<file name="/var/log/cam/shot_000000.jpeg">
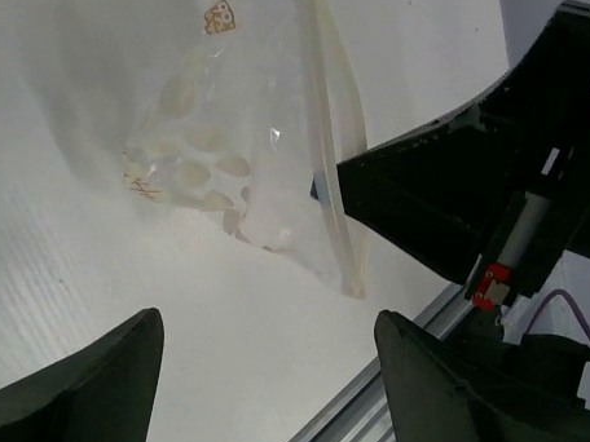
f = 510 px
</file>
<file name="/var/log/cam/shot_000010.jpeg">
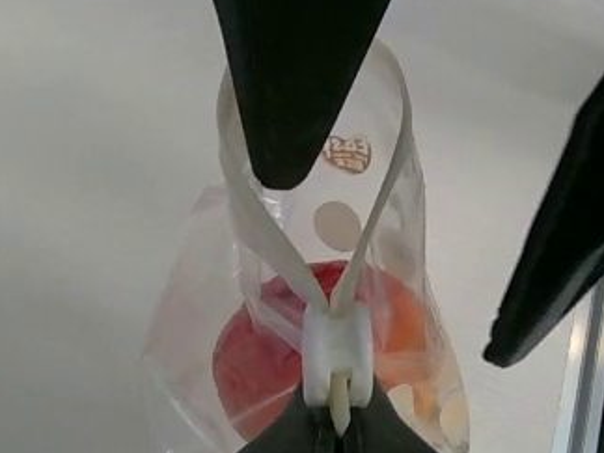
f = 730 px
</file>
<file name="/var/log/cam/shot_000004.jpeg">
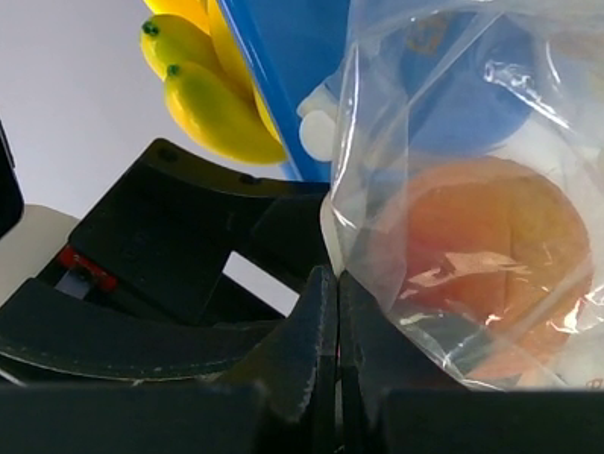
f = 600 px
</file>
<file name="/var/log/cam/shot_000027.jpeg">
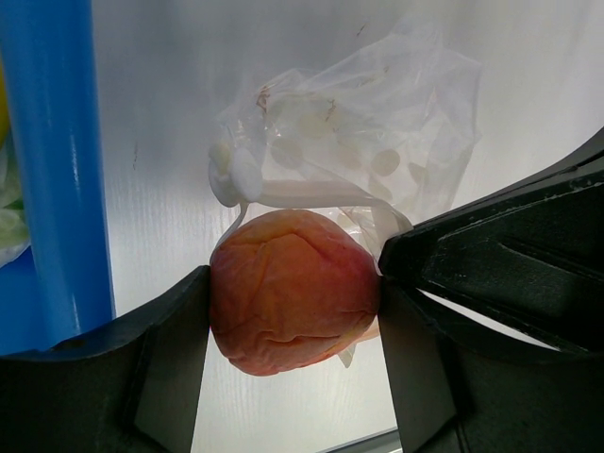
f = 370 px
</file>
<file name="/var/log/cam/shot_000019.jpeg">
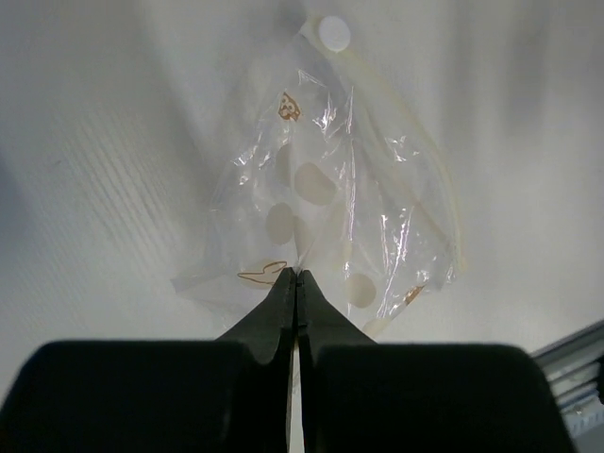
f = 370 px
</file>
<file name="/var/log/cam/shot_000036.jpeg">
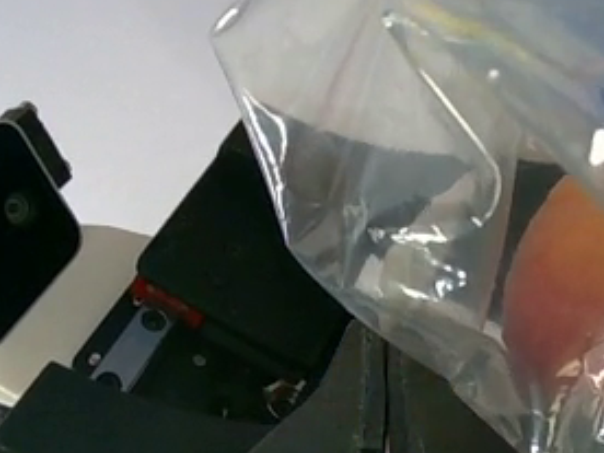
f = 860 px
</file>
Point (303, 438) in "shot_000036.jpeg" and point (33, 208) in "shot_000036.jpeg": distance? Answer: The 3D distance between point (303, 438) in "shot_000036.jpeg" and point (33, 208) in "shot_000036.jpeg" comes to 0.153 m.
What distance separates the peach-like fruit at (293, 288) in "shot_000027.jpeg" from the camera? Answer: From the lens, the peach-like fruit at (293, 288) in "shot_000027.jpeg" is about 0.116 m away.
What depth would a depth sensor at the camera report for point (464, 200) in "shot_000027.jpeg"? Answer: Point (464, 200) in "shot_000027.jpeg" lies at roughly 0.312 m from the camera.
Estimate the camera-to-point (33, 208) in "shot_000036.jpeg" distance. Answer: The distance from the camera to point (33, 208) in "shot_000036.jpeg" is 0.225 m.
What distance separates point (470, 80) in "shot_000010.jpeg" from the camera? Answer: The distance between the lens and point (470, 80) in "shot_000010.jpeg" is 0.489 m.
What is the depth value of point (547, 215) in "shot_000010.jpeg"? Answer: The distance from the camera to point (547, 215) in "shot_000010.jpeg" is 0.099 m.
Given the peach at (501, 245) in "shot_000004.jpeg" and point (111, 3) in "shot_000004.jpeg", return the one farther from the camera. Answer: When the peach at (501, 245) in "shot_000004.jpeg" and point (111, 3) in "shot_000004.jpeg" are compared by camera distance, the farther is point (111, 3) in "shot_000004.jpeg".
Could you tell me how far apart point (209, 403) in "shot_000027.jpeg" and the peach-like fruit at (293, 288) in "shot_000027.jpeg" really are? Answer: From point (209, 403) in "shot_000027.jpeg" to the peach-like fruit at (293, 288) in "shot_000027.jpeg" it is 0.230 m.
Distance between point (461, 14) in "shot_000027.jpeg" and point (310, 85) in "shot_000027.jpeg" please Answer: As the crow flies, point (461, 14) in "shot_000027.jpeg" to point (310, 85) in "shot_000027.jpeg" is 0.116 m.
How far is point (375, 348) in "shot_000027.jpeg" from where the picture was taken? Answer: From the lens, point (375, 348) in "shot_000027.jpeg" is about 0.346 m away.
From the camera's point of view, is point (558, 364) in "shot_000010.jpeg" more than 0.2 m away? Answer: yep
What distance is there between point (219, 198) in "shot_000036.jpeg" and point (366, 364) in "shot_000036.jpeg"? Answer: A straight line from point (219, 198) in "shot_000036.jpeg" to point (366, 364) in "shot_000036.jpeg" would be 0.121 m long.
